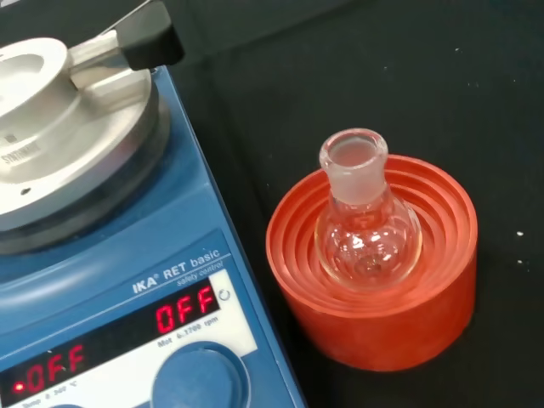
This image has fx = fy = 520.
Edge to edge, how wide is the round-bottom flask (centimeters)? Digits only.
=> 3.9
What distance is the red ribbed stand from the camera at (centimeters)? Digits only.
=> 20.5
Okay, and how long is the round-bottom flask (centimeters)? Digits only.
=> 7.1
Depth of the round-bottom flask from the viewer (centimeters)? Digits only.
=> 22.2
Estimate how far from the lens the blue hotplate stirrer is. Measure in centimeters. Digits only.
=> 24.1
